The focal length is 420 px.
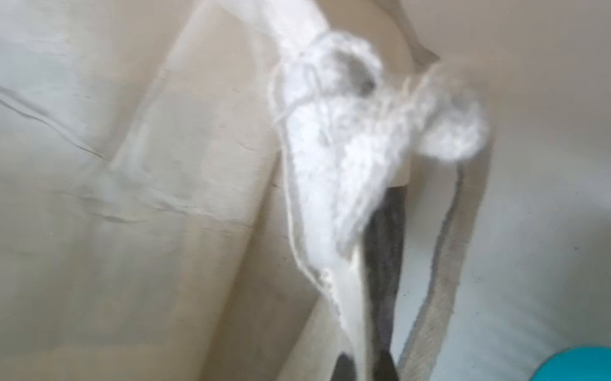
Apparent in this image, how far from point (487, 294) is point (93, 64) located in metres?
0.29

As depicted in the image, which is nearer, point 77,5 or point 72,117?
point 77,5

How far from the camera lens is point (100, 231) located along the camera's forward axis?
0.942ft

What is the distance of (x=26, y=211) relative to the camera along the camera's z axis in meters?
0.26

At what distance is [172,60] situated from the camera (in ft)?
0.89

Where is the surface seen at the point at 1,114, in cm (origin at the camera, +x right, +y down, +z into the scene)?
(-15.2, -3.9, 23.4)

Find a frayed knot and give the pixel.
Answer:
(354, 98)

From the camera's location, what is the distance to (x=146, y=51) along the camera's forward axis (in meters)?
0.26

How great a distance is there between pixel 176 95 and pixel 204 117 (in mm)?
24

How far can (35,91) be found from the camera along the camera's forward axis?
0.23 metres

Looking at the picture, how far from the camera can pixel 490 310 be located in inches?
11.46

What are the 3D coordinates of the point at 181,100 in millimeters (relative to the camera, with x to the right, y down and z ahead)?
(-79, -58, 283)

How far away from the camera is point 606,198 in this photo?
0.27m

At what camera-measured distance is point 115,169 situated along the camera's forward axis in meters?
0.28

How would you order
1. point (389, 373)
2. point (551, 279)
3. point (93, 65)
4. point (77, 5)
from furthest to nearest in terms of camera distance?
point (551, 279)
point (93, 65)
point (77, 5)
point (389, 373)

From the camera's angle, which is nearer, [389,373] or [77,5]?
[389,373]

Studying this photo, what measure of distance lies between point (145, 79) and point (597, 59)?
32.8 cm

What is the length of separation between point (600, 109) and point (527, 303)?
14.6cm
